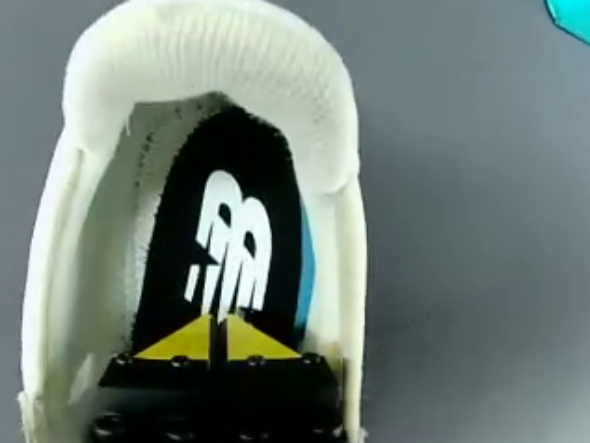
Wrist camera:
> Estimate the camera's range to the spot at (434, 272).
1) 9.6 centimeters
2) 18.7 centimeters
2
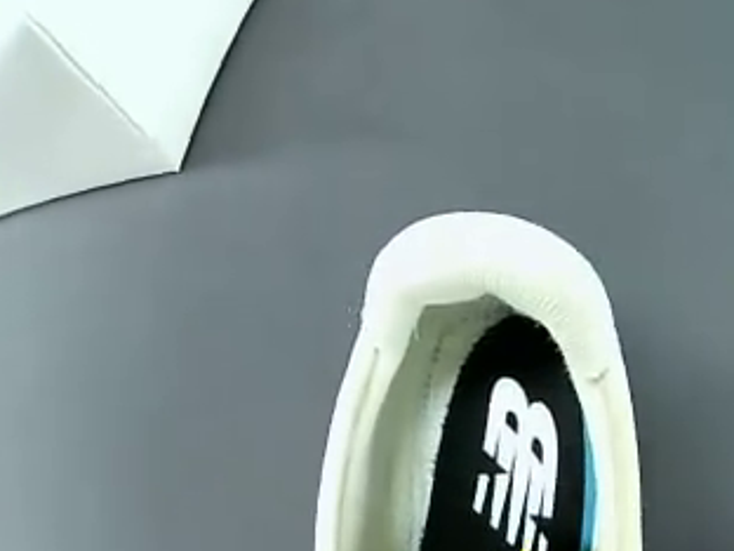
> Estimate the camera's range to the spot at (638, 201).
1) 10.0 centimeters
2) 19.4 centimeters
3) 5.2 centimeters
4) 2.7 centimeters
2
